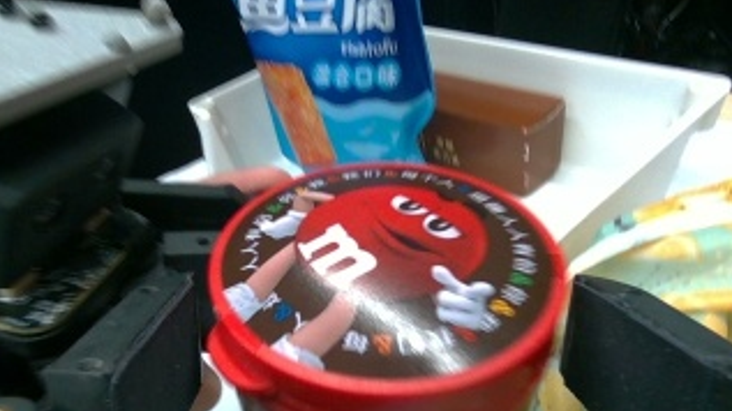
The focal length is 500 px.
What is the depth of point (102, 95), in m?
0.089
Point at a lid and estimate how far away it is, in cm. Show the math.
Location: (386, 273)
Opposite edges: (215, 304), (562, 304)
Apparent size = 562 − 215 = 347 px
Physical size ≈ 6.2 cm
Depth = focal length × physical size ÷ apparent size = 500 × 6.2 ÷ 347 = 8.9 cm
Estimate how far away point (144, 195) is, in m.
0.140
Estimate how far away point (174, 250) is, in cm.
12.0
